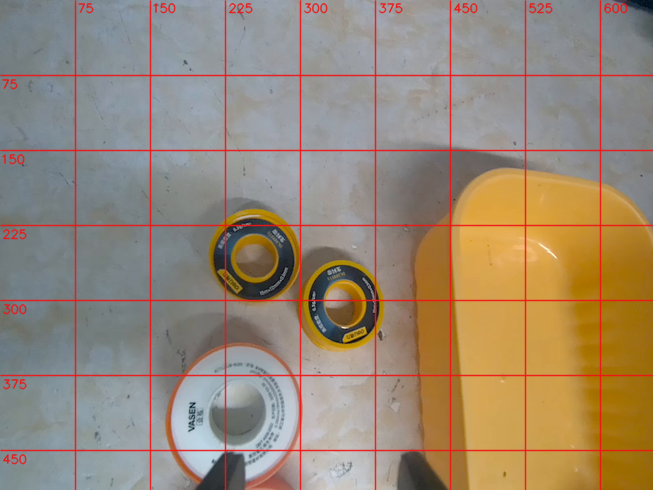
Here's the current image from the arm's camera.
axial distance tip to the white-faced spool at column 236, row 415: 3.2 inches
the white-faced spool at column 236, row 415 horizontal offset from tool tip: 2.2 inches left
